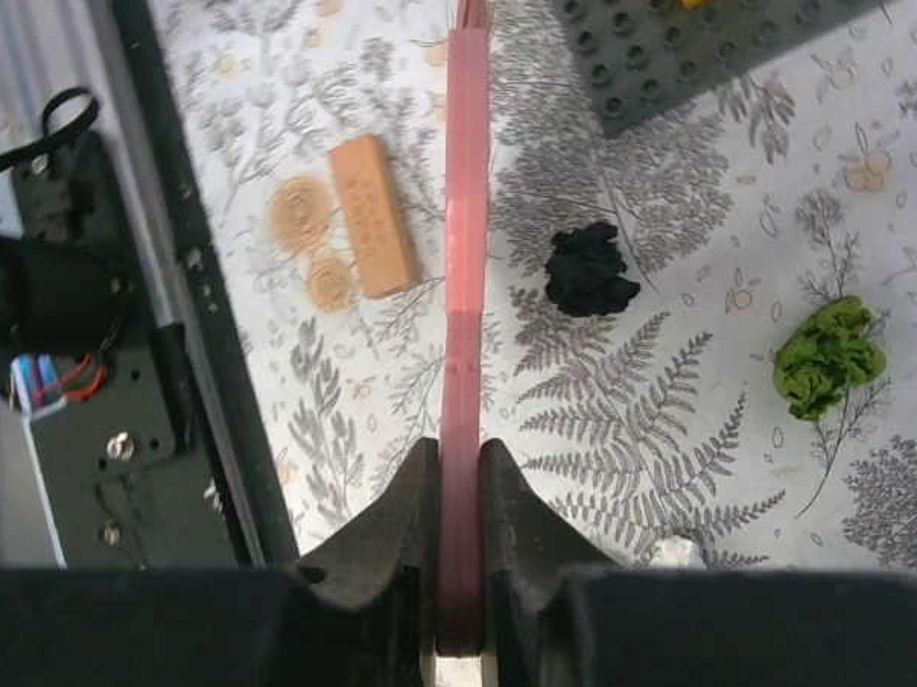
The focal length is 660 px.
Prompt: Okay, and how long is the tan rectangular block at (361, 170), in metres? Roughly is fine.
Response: 0.08 m

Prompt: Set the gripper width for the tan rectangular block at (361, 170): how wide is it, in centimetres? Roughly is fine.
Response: 3 cm

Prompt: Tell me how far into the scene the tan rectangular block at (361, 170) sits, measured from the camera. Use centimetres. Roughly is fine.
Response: 31 cm

